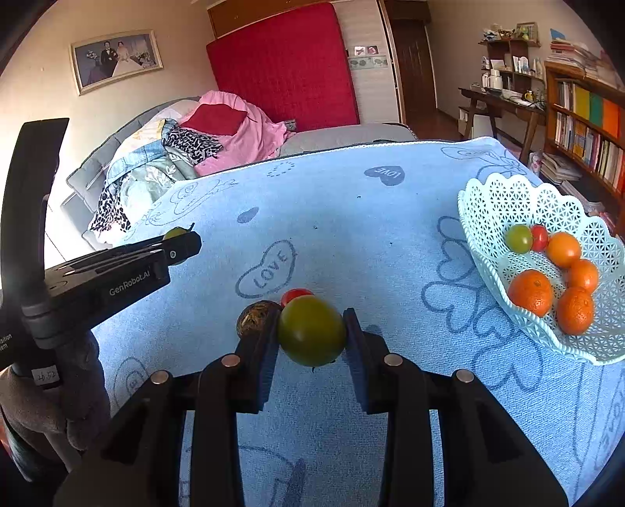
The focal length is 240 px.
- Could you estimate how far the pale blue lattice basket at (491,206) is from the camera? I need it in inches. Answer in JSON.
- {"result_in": 7.3}
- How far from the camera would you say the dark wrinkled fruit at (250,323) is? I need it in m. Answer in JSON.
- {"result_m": 0.172}
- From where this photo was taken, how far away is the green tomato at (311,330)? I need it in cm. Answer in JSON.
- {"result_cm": 10.1}
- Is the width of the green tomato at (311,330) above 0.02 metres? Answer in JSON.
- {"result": true}
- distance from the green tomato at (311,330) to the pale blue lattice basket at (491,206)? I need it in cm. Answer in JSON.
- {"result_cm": 21.5}
